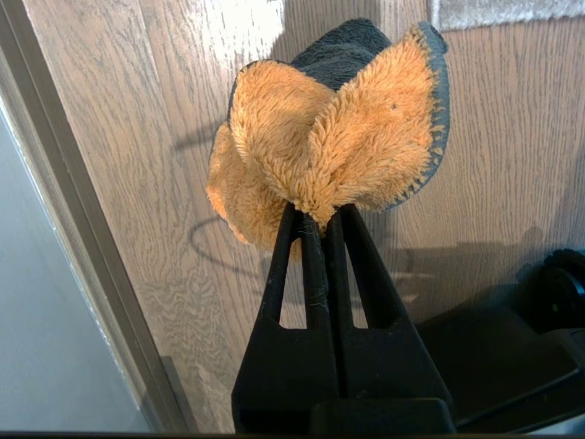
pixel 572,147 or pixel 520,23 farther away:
Pixel 572,147.
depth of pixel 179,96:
445 millimetres.
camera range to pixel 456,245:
537 millimetres.
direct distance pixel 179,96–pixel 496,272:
468 millimetres.
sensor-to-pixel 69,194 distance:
444 millimetres.
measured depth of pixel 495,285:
566 millimetres.
